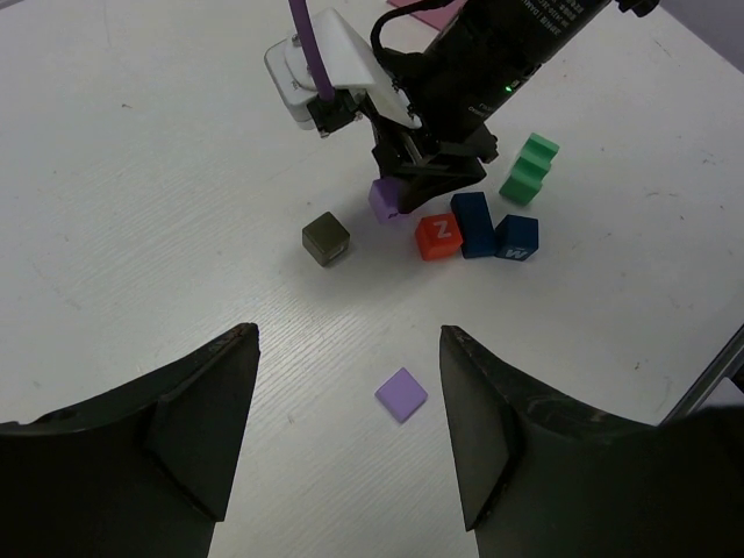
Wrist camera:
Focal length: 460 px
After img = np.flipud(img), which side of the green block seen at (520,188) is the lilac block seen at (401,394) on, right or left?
left
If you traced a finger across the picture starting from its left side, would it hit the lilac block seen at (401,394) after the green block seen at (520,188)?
no
